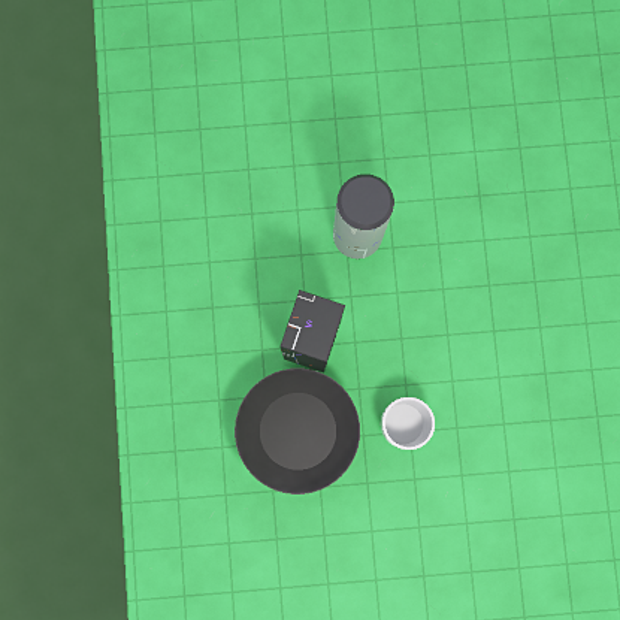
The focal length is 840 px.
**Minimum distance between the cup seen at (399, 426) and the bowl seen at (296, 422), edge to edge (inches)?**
0.9 inches

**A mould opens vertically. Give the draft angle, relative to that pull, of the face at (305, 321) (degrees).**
90°

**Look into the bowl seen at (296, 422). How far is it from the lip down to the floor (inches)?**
1.6 inches

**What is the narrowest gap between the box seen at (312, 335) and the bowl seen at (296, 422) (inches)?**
0.2 inches

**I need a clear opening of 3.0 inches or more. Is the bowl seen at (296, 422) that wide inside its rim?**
Yes

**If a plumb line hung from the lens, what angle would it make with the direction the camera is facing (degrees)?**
9°

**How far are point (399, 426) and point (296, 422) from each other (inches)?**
4.2 inches

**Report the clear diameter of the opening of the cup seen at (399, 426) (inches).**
1.8 inches

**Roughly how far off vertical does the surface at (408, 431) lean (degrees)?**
89°

